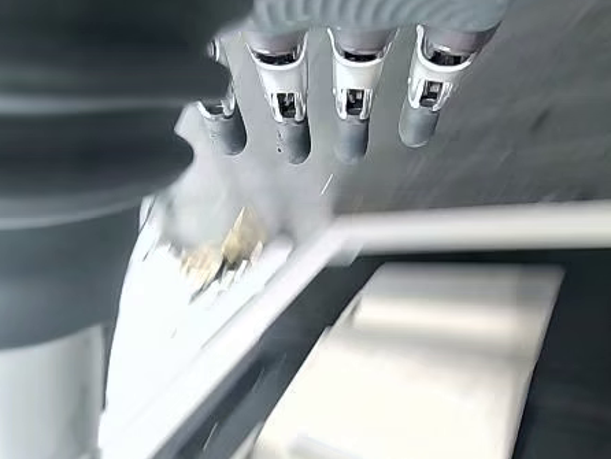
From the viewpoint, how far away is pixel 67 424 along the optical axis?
0.271 feet

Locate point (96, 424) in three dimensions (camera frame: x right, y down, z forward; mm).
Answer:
(-45, 42, 98)

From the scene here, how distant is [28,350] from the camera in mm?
65

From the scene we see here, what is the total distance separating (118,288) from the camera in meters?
0.075

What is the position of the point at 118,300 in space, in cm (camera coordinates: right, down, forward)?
(-3.2, 1.2, 7.6)

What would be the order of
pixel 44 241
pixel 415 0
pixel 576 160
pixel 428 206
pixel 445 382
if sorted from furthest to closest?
pixel 428 206 > pixel 576 160 > pixel 445 382 > pixel 415 0 > pixel 44 241

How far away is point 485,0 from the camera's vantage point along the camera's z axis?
84 mm

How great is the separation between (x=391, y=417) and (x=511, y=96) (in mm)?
539

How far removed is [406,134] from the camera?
178mm

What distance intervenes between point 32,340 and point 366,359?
1.830ft

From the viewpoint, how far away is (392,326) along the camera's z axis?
616 mm

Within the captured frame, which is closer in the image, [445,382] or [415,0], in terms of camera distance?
[415,0]

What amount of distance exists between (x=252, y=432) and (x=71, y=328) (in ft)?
1.840

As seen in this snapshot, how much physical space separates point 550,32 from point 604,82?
0.359 feet

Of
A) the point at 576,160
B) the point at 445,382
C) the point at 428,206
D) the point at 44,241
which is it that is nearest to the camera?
the point at 44,241

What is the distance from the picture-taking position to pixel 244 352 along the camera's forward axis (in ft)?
2.368

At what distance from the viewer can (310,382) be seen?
595mm

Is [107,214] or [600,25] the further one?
[600,25]

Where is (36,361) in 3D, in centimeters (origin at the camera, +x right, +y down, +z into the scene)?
(-4.0, 2.0, 6.7)

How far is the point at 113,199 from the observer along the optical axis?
0.201ft

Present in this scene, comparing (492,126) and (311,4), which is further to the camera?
(492,126)

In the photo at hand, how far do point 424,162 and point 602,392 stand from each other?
0.542 metres

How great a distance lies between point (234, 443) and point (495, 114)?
0.652 metres
